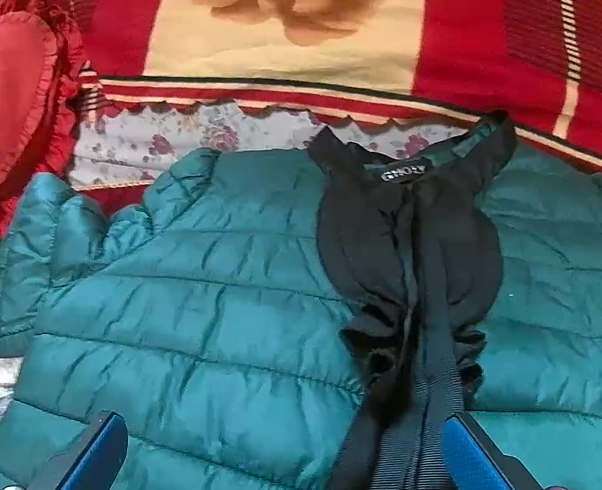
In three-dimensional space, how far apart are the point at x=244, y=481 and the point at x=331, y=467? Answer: 0.033 m
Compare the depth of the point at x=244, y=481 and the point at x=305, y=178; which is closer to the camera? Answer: the point at x=244, y=481
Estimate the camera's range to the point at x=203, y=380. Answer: 0.154 m
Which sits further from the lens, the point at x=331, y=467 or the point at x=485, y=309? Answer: the point at x=485, y=309
